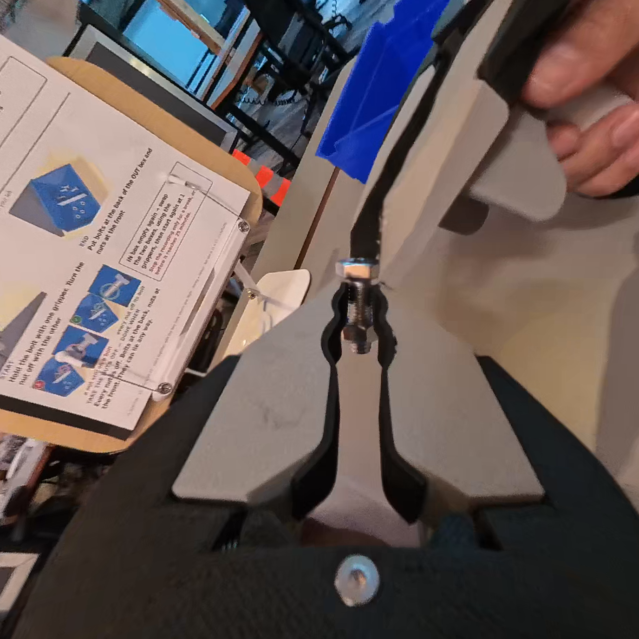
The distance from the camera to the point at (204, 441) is eight centimetres.
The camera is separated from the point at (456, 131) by eleven centimetres.
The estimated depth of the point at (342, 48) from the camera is three hundred thirty-two centimetres.
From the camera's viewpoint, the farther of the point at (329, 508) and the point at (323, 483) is the point at (329, 508).
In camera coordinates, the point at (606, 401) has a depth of nineteen centimetres.
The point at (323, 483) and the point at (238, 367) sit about four centimetres from each other.
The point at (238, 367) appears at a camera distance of nine centimetres.
